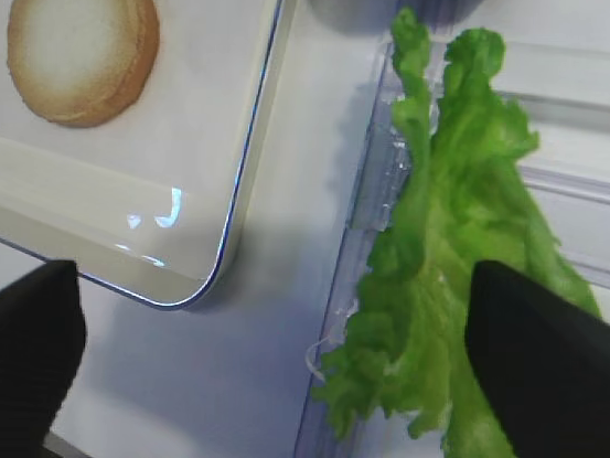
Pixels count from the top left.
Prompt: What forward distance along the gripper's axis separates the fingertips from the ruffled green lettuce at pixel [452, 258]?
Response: About 0.008 m.

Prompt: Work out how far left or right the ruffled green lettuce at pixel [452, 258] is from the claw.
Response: Right 0.042 m.

